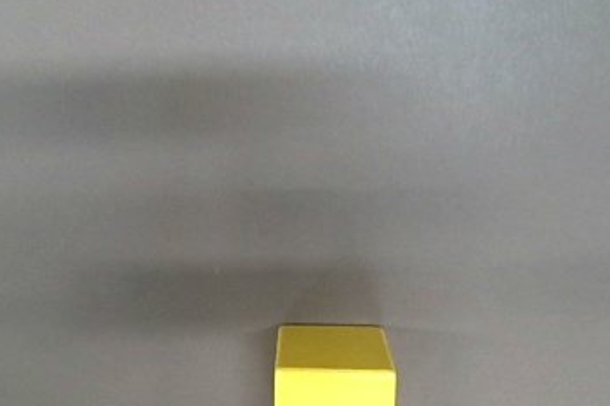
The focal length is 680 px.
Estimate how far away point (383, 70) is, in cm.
29.2
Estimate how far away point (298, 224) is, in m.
0.31
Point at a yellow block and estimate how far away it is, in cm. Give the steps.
Position in the image: (336, 372)
Endpoints: (275, 401), (393, 401)
Span in the image = 393 - 275 = 118 px
Physical span ≈ 4.8 cm
Distance from the camera = focal length × physical span / span in the image = 680 × 4.8 / 118 = 27.7 cm
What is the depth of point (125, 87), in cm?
29.6
